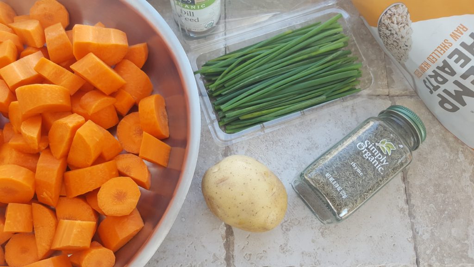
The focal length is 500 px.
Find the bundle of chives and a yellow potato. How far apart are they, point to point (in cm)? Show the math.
Bundle of chives: at (281, 75), depth ≈ 43.0 cm
Yellow potato: at (244, 193), depth ≈ 38.5 cm
Offset in the image plane ≈ 10.2 cm
Depth offset = 43.0 − 38.5 = 4.5 cm
Total distance = √(offset in the image plane² + depth offset²) = √(10.2² + 4.5²) = 11.1 cm
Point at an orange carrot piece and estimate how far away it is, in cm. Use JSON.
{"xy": [49, 177], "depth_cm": 36.6}
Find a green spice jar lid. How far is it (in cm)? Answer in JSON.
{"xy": [411, 118], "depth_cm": 40.1}
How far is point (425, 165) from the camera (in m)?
0.453
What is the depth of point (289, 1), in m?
0.477
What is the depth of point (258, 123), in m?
0.440
